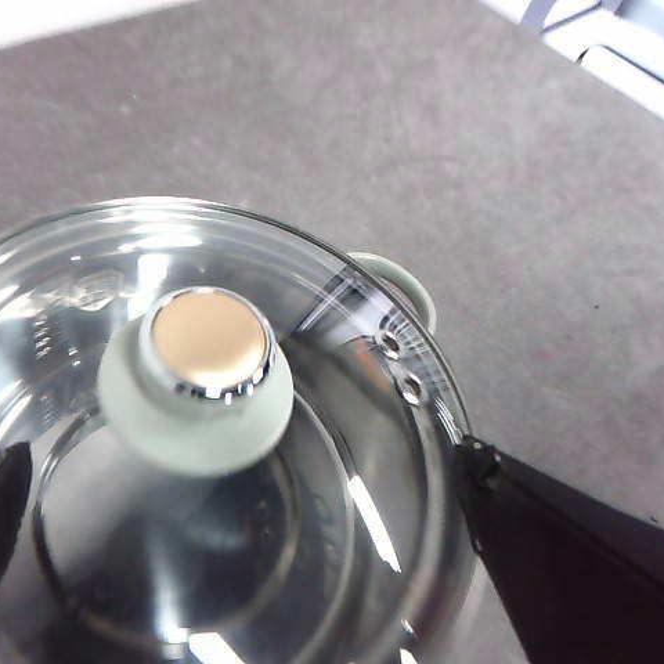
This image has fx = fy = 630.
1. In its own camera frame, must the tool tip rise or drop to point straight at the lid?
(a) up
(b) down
b
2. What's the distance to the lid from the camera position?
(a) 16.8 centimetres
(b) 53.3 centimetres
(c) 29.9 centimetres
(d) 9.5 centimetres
c
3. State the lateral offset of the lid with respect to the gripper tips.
right: 1.1 centimetres
